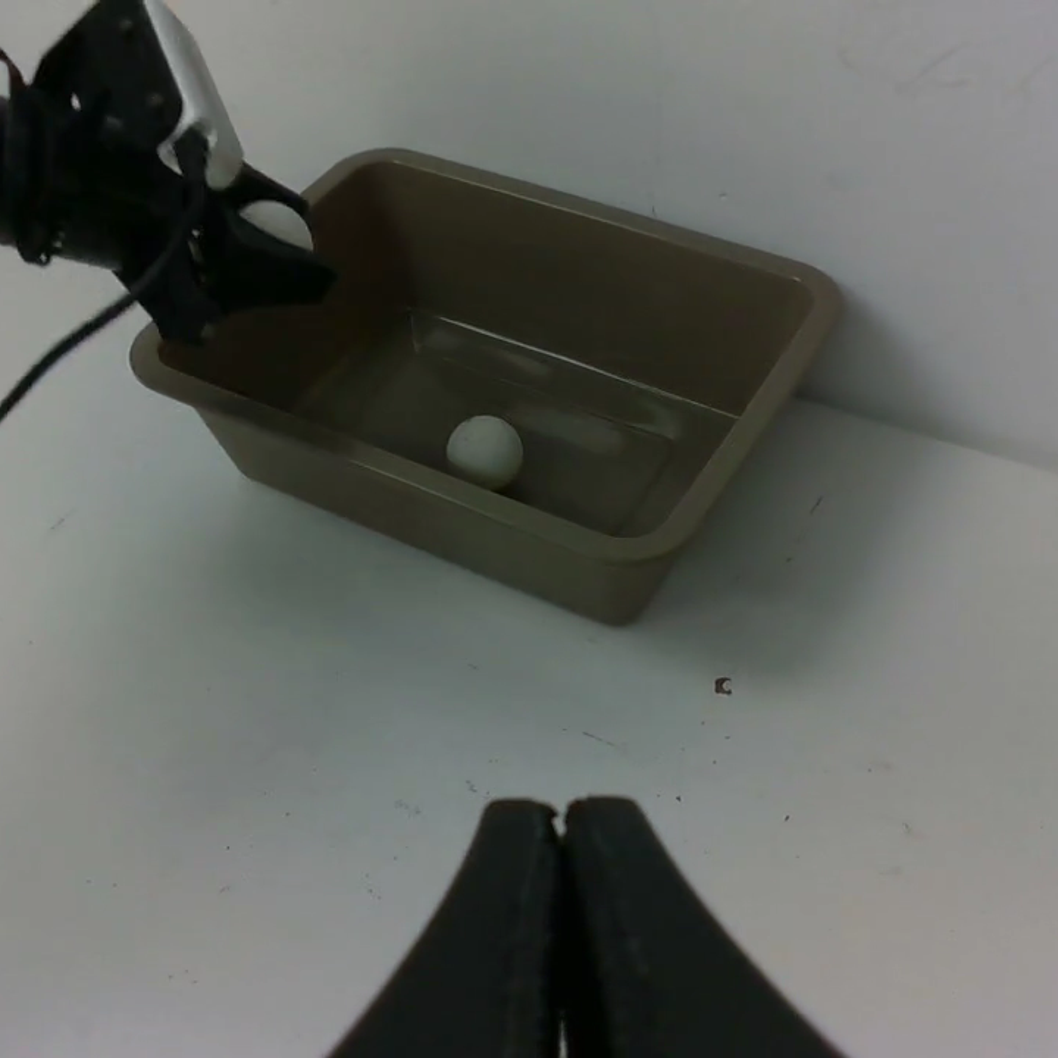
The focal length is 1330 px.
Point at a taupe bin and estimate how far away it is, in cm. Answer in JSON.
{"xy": [529, 306], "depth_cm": 77.7}
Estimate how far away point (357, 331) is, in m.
0.796
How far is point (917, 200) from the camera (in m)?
0.646
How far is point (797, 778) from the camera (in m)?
0.591
